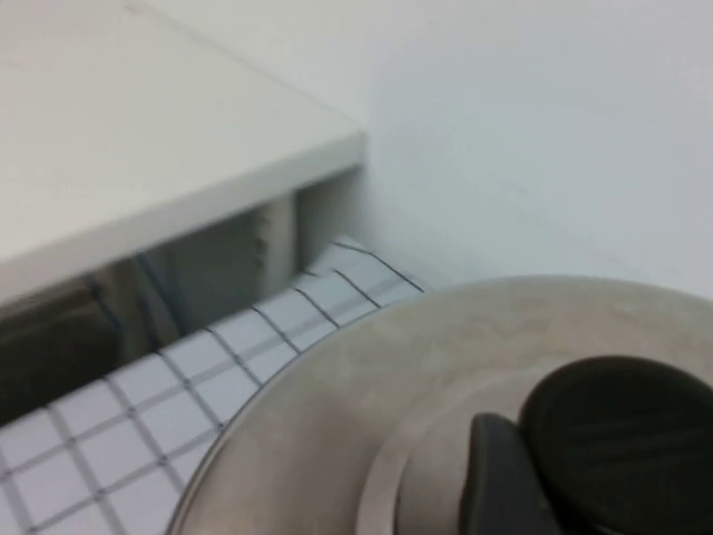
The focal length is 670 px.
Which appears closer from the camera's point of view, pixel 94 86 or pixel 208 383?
pixel 208 383

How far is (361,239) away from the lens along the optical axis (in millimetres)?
664

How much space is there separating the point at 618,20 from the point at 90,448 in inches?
15.65

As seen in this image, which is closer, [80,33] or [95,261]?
[95,261]

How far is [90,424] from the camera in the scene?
0.44m

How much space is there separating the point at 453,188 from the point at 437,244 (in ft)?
0.20

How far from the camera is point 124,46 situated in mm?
768

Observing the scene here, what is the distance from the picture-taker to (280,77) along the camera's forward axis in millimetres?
676

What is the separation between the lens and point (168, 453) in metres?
0.42

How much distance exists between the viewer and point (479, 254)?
550 millimetres

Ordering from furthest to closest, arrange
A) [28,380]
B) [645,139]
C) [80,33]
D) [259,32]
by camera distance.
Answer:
[28,380]
[80,33]
[259,32]
[645,139]

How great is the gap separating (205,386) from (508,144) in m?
0.27

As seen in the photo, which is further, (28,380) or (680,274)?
(28,380)

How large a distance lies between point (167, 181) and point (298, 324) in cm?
16.3

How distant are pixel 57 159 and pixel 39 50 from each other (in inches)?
10.35

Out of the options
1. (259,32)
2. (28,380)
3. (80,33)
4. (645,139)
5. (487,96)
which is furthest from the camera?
(28,380)

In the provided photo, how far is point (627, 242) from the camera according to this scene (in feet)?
1.43

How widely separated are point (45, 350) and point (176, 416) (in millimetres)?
1019

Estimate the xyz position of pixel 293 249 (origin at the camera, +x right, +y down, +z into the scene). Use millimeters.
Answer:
(-63, -34, 700)

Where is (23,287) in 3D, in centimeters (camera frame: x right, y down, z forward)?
(-23.5, 0.3, 48.5)

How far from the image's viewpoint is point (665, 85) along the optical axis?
36.6cm

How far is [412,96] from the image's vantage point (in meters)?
0.54

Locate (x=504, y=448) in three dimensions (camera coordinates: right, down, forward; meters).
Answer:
(0.022, 0.025, 0.101)
